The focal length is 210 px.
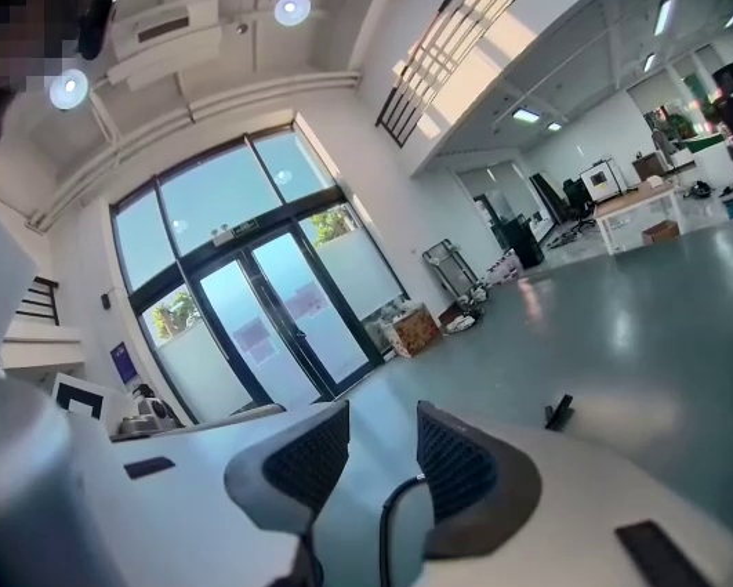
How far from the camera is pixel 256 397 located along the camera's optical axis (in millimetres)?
2332

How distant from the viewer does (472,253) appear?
340.5cm

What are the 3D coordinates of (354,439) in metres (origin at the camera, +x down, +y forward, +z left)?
(1.252, 1.570, 0.124)

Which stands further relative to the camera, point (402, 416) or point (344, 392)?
point (344, 392)

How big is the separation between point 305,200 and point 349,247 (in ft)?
3.215

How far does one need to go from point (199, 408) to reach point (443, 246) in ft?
13.750

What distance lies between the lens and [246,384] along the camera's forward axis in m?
2.330

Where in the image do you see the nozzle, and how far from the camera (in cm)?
[559, 413], 67.0 cm

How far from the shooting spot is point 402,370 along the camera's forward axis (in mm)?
2338

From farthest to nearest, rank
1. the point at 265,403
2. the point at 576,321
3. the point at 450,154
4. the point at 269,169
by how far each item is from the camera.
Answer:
the point at 450,154
the point at 269,169
the point at 265,403
the point at 576,321

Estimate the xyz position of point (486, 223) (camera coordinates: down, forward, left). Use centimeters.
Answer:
(-145.4, 374.2, -240.9)

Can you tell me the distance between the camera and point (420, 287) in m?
3.014

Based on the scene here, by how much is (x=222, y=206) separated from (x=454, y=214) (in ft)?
12.313

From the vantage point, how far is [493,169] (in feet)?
15.060

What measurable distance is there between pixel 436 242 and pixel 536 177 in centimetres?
482.4

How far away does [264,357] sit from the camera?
97.73 inches

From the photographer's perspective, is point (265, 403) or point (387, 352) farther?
point (387, 352)

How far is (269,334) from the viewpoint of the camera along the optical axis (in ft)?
8.383
